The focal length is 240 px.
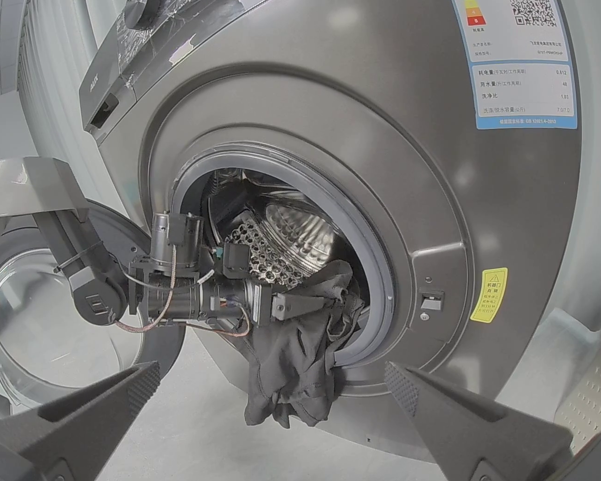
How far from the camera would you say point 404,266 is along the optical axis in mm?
198

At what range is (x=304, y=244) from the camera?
2.120 ft

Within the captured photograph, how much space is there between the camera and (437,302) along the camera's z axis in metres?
0.196

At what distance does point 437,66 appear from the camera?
11.0 centimetres

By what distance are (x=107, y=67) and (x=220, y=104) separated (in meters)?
0.200

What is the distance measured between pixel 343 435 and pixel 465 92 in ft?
1.977

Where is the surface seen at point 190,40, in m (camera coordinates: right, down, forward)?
(-0.088, -0.172, 0.155)

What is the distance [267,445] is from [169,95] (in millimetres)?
702

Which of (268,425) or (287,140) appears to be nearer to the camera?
(287,140)

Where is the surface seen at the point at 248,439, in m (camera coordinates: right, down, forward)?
(-0.114, 0.500, 0.487)

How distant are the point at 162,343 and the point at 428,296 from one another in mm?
438

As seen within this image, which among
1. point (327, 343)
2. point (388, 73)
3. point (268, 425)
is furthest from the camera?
point (268, 425)

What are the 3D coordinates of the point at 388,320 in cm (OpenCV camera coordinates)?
(8.7, 7.7, 22.6)

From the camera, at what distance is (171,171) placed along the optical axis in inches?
10.93

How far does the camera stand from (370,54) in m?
0.122

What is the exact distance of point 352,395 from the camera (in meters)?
0.331

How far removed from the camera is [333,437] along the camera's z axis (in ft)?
1.522

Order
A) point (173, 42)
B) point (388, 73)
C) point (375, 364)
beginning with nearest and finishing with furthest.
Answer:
1. point (388, 73)
2. point (173, 42)
3. point (375, 364)

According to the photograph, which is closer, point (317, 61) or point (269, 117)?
point (317, 61)

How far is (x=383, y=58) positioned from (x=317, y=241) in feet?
1.724

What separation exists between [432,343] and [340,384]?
18.1cm

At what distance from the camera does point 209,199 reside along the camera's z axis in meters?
0.368
